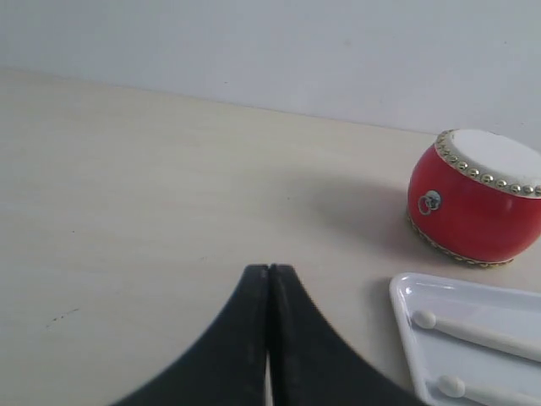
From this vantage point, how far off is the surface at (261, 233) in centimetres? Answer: 42.8
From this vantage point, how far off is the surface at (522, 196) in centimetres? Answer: 39.1
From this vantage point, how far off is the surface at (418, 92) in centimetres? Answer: 71.1
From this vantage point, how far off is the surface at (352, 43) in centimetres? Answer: 66.2
